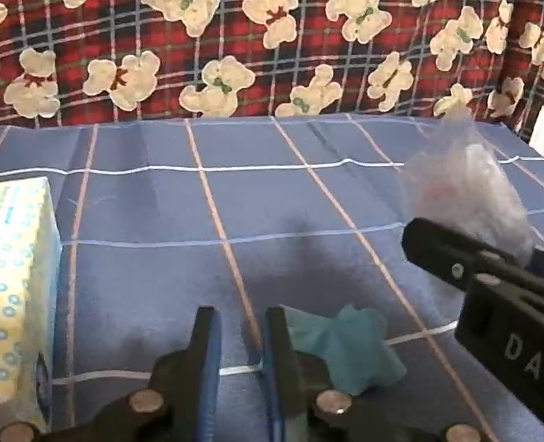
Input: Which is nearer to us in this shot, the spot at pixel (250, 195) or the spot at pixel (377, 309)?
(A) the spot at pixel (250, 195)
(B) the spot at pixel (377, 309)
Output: (B)
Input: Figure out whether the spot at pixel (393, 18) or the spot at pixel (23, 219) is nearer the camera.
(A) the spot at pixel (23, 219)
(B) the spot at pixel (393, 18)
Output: (A)
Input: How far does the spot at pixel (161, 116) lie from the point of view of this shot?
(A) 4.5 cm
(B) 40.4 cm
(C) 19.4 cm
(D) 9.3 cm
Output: (B)
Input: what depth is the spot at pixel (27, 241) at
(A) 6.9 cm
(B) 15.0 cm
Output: (B)
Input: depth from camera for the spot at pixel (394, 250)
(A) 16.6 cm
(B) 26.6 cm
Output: (B)
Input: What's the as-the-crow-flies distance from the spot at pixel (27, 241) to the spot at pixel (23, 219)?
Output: 1.5 cm
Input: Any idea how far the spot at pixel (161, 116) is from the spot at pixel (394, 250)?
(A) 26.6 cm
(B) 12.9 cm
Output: (A)
